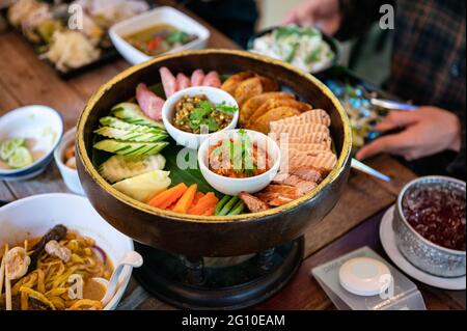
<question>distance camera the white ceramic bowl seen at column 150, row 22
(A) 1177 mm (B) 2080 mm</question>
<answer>(A) 1177 mm</answer>
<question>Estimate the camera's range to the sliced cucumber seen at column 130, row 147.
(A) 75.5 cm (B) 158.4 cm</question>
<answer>(A) 75.5 cm</answer>
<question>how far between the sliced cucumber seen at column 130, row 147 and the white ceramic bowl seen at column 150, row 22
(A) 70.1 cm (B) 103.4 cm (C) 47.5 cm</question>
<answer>(C) 47.5 cm</answer>
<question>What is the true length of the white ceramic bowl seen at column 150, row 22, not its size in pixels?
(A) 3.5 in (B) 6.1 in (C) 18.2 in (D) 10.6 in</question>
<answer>(B) 6.1 in</answer>
